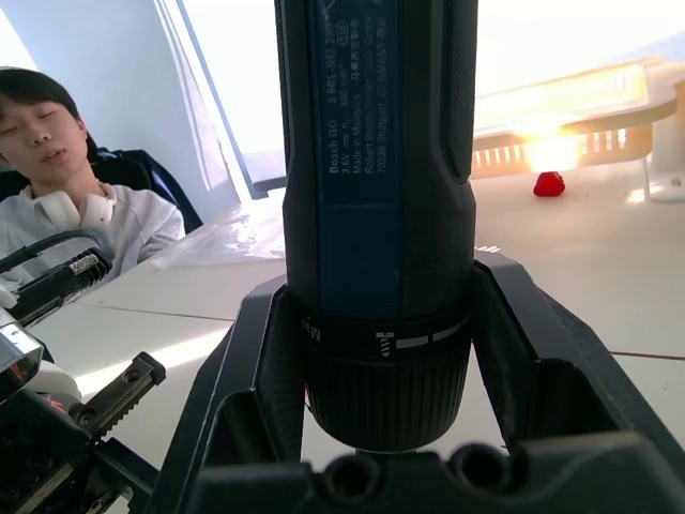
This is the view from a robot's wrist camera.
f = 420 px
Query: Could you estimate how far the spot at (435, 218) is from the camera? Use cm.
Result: 7.0 centimetres or so.
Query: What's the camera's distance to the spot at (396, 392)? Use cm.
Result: Somewhere near 8.1 centimetres.
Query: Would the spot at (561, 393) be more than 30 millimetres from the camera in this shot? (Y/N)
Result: Y
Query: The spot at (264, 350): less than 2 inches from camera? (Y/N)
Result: N
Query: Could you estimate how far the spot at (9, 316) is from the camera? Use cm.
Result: Its depth is about 11.4 centimetres.
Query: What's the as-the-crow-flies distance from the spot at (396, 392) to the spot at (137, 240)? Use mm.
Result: Estimated: 994 millimetres.
